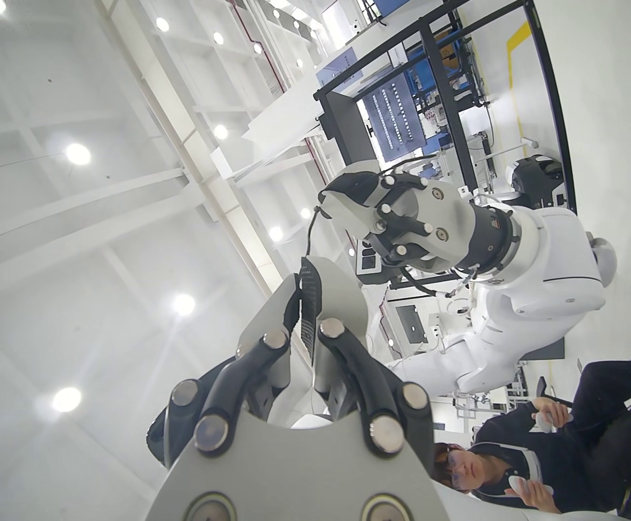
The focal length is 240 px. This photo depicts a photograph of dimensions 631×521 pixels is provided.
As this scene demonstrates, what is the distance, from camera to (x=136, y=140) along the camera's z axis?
9.066ft

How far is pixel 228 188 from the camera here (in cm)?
299.9

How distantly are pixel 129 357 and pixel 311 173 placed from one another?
386.2 cm

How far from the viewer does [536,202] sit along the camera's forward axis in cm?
159.9

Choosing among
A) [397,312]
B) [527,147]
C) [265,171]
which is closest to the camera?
[527,147]

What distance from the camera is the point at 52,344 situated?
1994 mm

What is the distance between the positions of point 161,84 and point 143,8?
3.107ft

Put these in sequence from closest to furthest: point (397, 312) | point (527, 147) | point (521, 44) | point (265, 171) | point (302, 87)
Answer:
1. point (521, 44)
2. point (527, 147)
3. point (302, 87)
4. point (265, 171)
5. point (397, 312)

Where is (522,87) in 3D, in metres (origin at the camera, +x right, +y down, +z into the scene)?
(1.767, -1.396, 1.740)

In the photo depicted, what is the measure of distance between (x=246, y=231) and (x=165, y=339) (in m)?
1.56

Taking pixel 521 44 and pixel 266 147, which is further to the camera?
pixel 266 147

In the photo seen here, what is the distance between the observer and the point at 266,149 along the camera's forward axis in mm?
3127

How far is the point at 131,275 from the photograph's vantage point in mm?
2512

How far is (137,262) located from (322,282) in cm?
308.7

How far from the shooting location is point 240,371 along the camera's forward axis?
2.86 inches

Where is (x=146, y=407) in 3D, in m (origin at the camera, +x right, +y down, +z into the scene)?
(-1.639, 1.534, 2.372)

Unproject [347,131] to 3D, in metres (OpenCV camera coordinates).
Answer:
(0.133, -0.417, 0.777)

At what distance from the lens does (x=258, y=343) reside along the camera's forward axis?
0.08m

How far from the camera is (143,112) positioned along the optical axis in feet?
9.31

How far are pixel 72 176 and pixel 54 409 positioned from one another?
220.8cm

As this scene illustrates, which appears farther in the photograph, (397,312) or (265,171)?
(397,312)

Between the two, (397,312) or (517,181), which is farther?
(397,312)

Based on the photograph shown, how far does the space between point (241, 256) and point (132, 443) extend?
2.24 m
